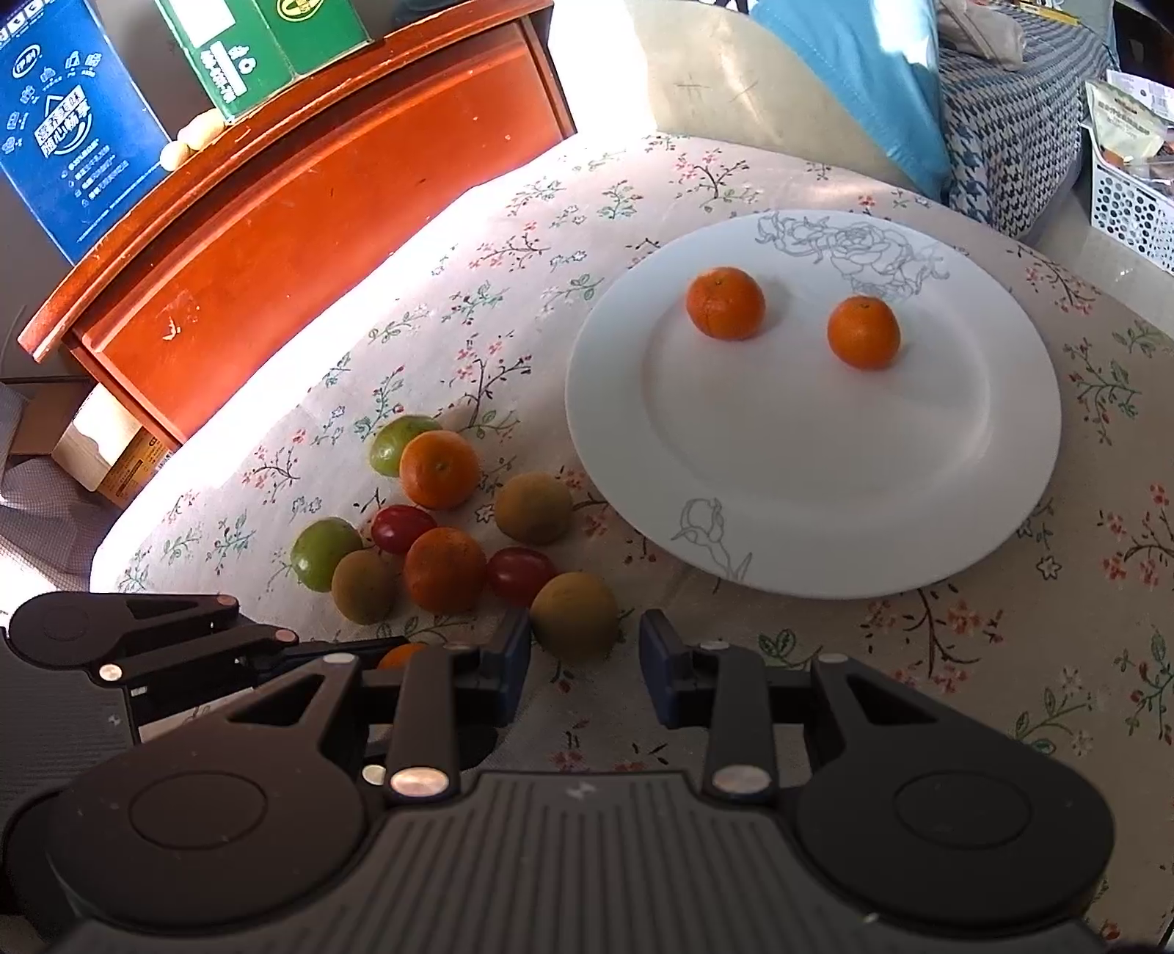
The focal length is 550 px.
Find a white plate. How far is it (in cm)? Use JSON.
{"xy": [792, 472], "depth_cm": 17.8}
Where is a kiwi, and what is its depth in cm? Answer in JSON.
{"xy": [532, 508], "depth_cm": 18.9}
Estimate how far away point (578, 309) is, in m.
0.272
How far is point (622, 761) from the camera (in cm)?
14.7
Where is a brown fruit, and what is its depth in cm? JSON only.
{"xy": [572, 610], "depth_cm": 15.3}
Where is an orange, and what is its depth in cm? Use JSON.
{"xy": [723, 299], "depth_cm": 20.4}
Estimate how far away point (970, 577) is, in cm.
14.2
